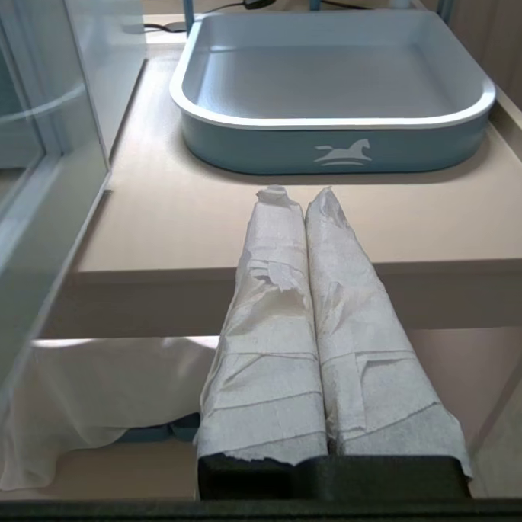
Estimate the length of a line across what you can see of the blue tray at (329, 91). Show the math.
True size: about 33.9 cm
Edges: (171, 97), (495, 86)
Apparent size = sqrt((495 - 171)^2 + (97 - 86)^2) = 324 px
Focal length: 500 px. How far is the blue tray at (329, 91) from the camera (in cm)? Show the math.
Depth = focal length * true size / apparent size = 500 * 33.9 / 324 = 52.3 cm
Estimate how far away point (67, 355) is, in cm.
67.9
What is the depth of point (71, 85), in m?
0.412
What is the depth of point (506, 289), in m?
0.442
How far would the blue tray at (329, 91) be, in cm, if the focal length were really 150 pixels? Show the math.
Depth = focal length * true size / apparent size = 150 * 33.9 / 324 = 15.7 cm
